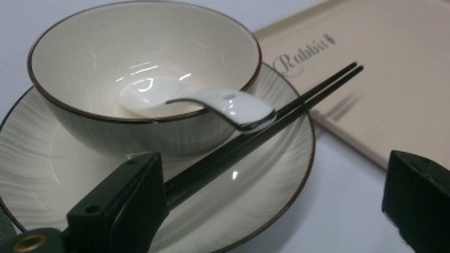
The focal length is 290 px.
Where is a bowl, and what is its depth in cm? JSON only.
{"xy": [123, 44], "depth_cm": 18.8}
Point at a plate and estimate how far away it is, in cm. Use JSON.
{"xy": [47, 169], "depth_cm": 17.1}
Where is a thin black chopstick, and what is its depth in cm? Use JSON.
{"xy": [191, 180], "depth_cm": 16.6}
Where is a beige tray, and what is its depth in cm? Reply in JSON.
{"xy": [433, 104], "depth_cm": 26.7}
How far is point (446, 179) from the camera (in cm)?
7.6
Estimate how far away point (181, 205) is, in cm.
16.9
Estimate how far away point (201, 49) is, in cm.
19.5
